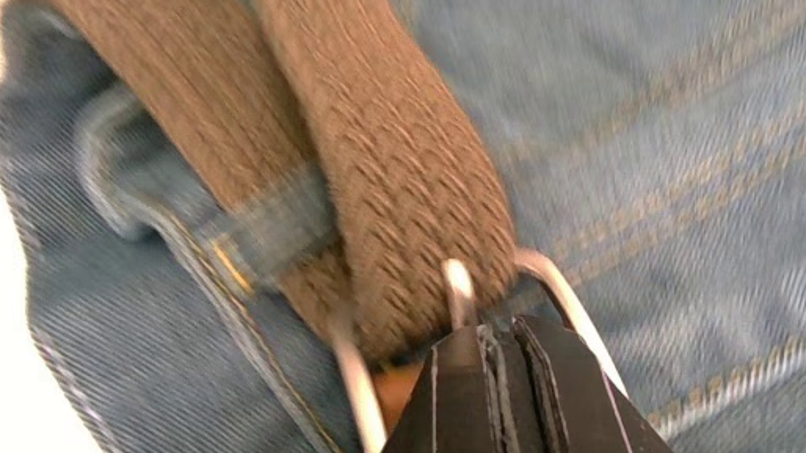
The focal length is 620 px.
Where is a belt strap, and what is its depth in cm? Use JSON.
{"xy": [417, 192], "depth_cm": 9.8}
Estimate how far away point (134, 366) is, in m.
0.116
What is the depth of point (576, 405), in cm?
6.7
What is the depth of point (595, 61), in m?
0.148
